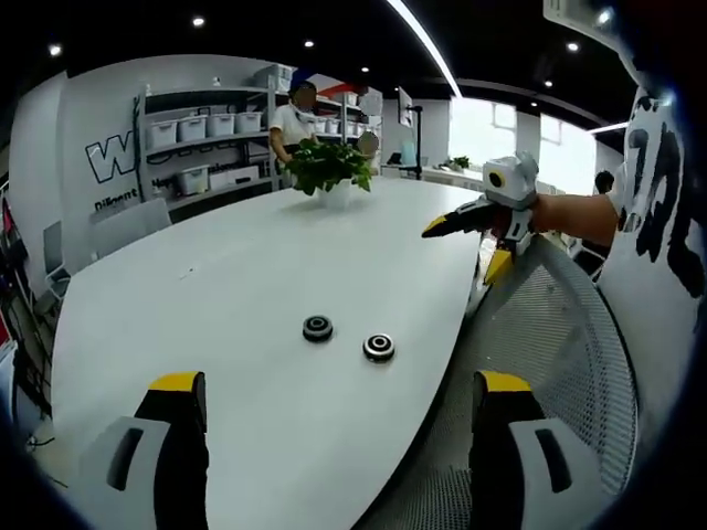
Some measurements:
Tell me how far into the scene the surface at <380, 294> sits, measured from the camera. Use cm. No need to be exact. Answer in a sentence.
The surface at <380, 294> sits about 43 cm away.

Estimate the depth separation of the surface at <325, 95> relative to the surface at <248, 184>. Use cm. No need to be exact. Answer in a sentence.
It's 110 cm farther away.

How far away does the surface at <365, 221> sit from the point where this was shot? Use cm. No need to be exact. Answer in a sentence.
The depth is 81 cm.

